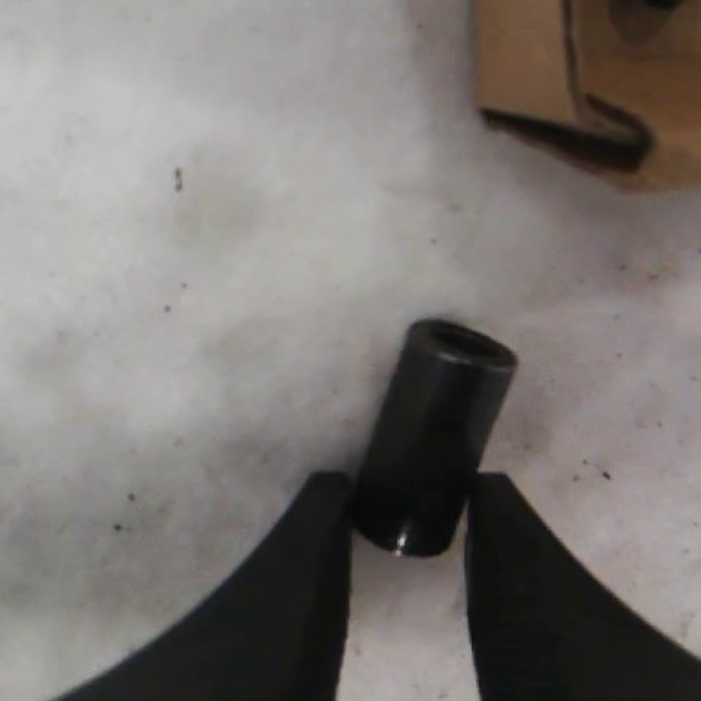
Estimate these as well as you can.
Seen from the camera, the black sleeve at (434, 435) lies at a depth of 0.107 meters.
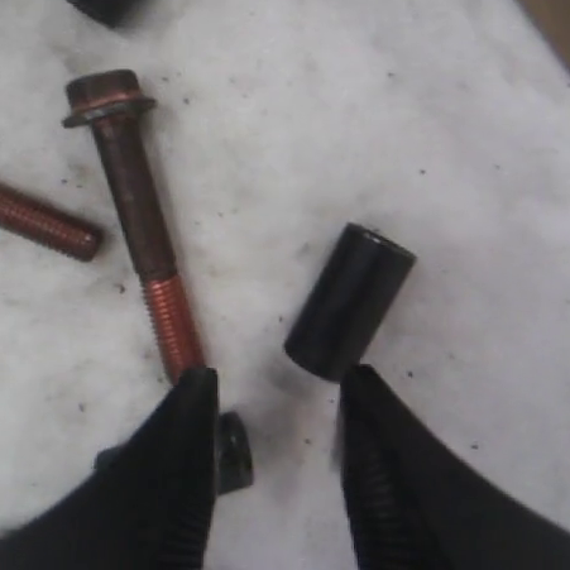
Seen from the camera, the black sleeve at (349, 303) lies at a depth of 0.137 meters.
